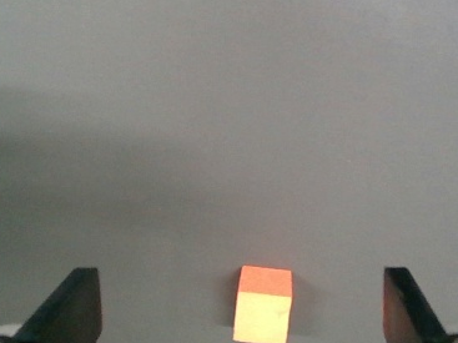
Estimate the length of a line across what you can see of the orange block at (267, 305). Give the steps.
Physical size ≈ 5.9 cm
Edge pixels: (238, 302), (290, 309)
Apparent size = √((290 - 238)² + (309 - 302)²) = 52 px
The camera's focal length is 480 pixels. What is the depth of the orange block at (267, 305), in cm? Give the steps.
Distance = focal length × physical size / apparent size = 480 × 5.9 / 52 = 54.5 cm
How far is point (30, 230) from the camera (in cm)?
59.9
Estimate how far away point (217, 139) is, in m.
0.569
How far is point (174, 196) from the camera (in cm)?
58.3
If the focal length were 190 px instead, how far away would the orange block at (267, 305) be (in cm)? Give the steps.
Distance = focal length × physical size / apparent size = 190 × 5.9 / 52 = 21.6 cm
